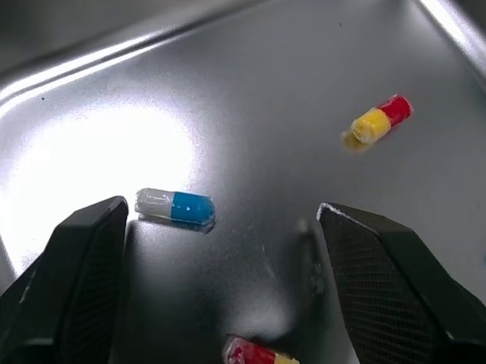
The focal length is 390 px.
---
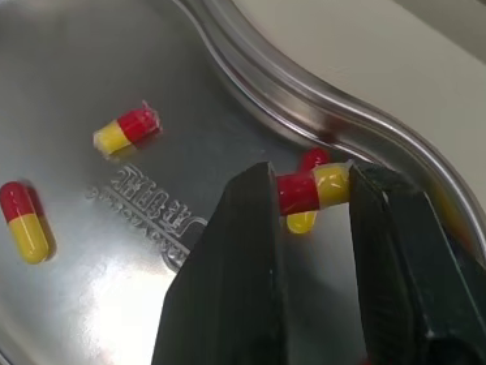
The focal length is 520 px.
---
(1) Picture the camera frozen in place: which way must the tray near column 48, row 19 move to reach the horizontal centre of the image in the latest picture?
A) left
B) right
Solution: B) right
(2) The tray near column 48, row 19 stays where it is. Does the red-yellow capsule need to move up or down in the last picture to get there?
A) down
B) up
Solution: B) up
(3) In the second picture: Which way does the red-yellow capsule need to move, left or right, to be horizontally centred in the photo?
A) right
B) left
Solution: A) right
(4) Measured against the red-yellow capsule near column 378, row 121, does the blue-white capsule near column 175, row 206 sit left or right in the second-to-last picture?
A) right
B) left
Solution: B) left
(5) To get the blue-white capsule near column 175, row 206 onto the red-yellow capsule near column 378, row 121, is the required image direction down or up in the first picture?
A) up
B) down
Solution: A) up
